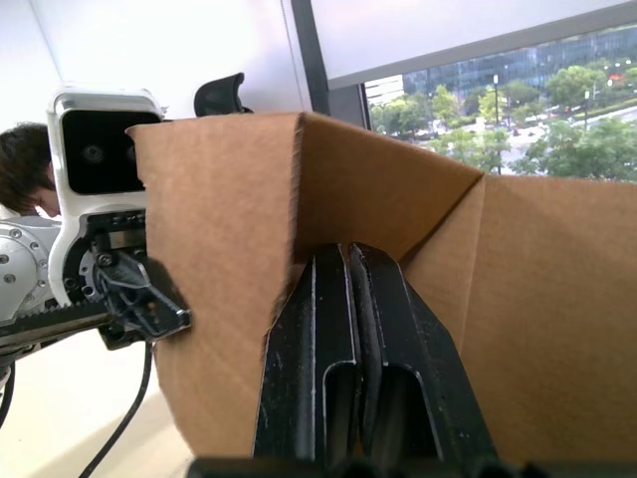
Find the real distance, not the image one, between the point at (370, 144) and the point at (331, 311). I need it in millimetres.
Around 38 mm.
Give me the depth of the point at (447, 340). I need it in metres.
Around 0.065 m.
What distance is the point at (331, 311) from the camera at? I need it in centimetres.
It's 6.8 cm away.
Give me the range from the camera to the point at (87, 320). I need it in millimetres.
I'd say 157 mm.
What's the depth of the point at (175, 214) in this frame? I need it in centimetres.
About 11.8 cm.
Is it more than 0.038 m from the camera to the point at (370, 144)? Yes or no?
yes
